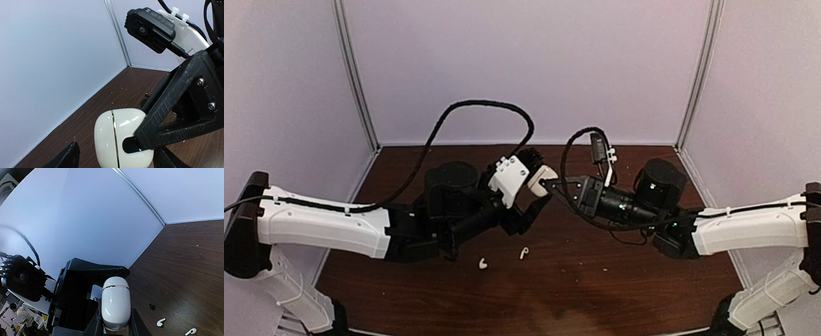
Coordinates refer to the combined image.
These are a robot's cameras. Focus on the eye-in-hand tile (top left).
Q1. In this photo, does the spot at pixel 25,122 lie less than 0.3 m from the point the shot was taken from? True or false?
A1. False.

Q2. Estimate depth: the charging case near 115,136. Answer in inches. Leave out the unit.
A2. 3.0

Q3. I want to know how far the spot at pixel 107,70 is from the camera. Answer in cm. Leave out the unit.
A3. 75.4

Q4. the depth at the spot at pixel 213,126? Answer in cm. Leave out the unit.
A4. 6.6

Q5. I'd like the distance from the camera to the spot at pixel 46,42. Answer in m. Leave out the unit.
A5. 0.466

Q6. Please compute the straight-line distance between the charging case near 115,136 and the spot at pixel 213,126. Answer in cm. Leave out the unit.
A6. 7.6

